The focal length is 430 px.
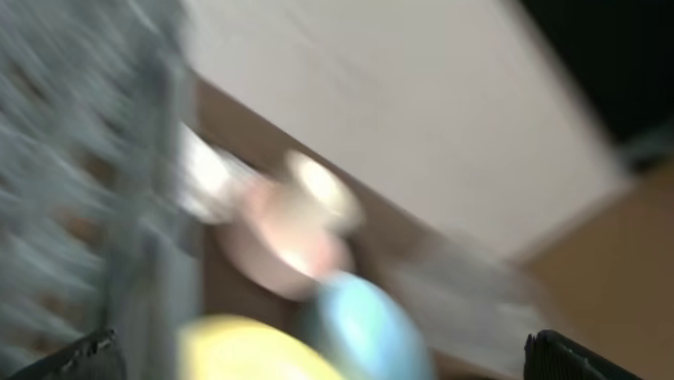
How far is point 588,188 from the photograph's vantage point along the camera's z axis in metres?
0.98

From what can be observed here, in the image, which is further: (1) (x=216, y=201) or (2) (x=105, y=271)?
(1) (x=216, y=201)

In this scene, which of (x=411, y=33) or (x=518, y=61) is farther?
(x=518, y=61)

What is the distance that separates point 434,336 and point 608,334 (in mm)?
547

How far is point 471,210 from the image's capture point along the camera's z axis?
924 millimetres

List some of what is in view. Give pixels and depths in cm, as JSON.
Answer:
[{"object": "blue bowl", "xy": [372, 342], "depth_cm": 41.6}, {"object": "rack", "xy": [15, 189], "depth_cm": 24.6}]

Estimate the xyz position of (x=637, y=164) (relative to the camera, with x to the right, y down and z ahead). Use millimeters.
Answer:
(667, -57, 977)

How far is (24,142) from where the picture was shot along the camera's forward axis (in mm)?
273

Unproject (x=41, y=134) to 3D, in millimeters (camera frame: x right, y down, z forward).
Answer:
(-204, -38, 289)

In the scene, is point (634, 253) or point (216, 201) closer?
point (216, 201)

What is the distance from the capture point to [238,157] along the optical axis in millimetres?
507

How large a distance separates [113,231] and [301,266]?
0.512 feet

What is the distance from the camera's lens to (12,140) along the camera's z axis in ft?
0.88

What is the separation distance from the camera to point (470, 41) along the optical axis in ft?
2.16

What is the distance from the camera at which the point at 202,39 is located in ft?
1.79

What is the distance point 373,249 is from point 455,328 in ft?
0.53

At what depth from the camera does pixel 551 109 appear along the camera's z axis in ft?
2.60

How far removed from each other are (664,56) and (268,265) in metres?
0.82
